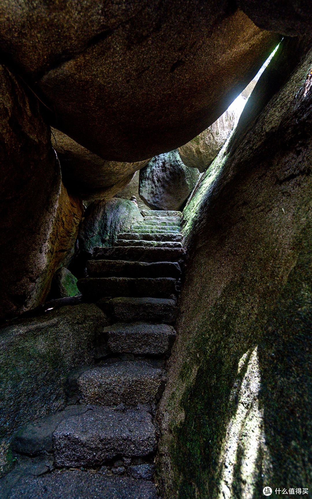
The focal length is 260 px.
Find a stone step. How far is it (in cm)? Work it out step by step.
Pixel: (102, 436)
Edge pixels: (53, 444), (154, 428)
Apparent span = √((154 - 53)² + (444 - 428)²) = 102 px
Actual span ≈ 65.0 cm
Distance = focal length · actual span / apparent span = 260 · 65.0 / 102 = 165.7 cm
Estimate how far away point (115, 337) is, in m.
2.139
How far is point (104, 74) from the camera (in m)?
1.546
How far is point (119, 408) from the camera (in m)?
1.858
